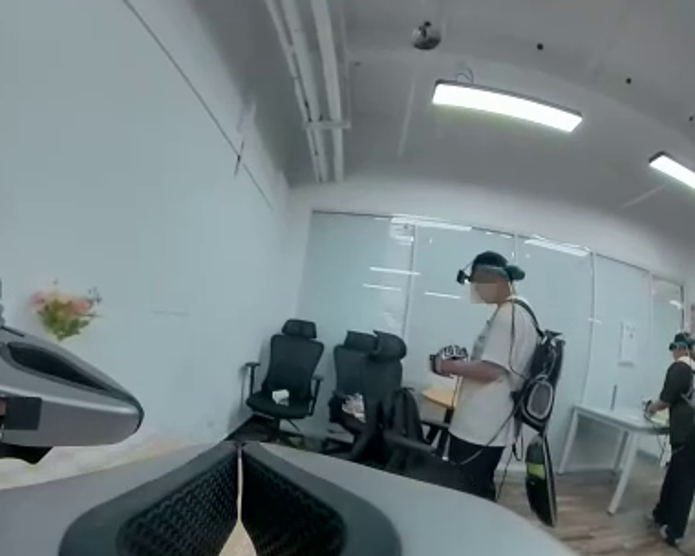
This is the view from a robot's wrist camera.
Tell me if the spot at (x=291, y=103) is farther away than the spot at (x=128, y=169). Write 1 for yes and 0 for no. -> 1
Which has the lower depth value, the spot at (x=403, y=64) or the spot at (x=361, y=125)? -> The spot at (x=403, y=64).
The spot at (x=361, y=125) from the spot at (x=403, y=64), distance? -> 2.8 ft.
Are the camera and the spot at (x=262, y=319) less than 10 ft apart? Write 1 for yes and 0 for no. -> 1
distance camera the spot at (x=348, y=372) -> 8.0 ft.
Is the camera more than 8 ft away from the spot at (x=167, y=414)? Write 1 for yes and 0 for no. -> 0
